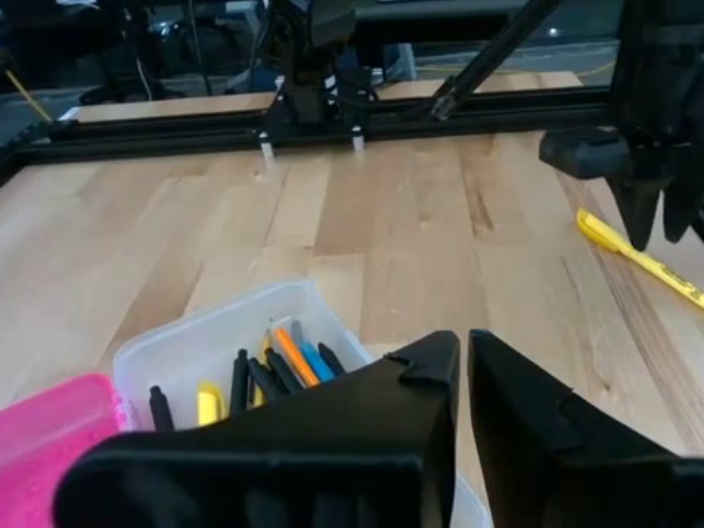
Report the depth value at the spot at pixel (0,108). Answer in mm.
3562 mm

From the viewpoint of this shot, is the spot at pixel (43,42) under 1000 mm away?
no

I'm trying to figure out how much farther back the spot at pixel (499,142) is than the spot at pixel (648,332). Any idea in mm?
232 mm

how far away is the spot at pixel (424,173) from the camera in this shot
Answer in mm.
504 mm

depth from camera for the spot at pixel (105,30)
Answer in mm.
1859 mm

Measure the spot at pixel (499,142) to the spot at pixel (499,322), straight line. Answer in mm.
283 mm

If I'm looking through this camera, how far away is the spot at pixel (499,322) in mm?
334 mm

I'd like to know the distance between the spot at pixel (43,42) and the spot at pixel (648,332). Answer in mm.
2208 mm

